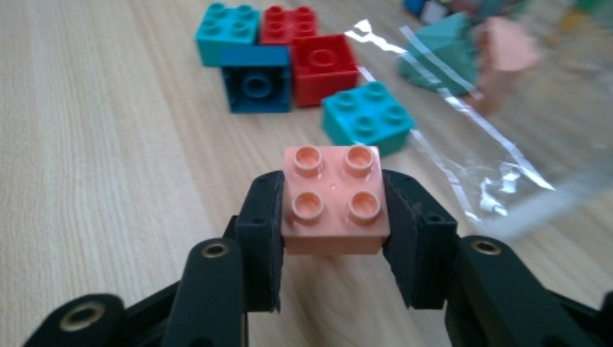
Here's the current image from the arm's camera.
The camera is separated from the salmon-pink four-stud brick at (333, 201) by 3.7 inches.
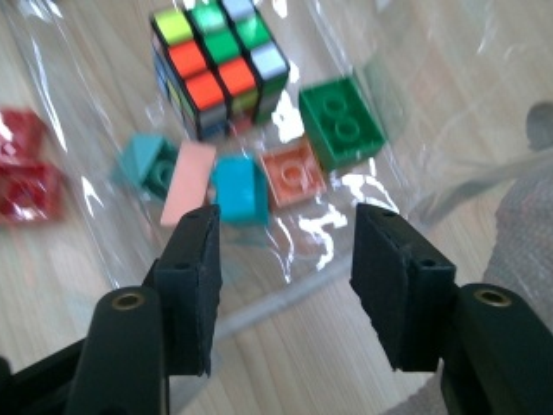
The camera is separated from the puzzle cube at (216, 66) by 7.3 inches.
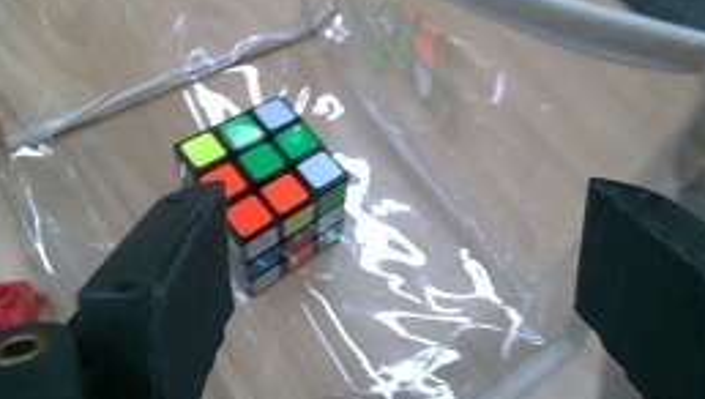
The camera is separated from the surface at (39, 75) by 13.1 inches.
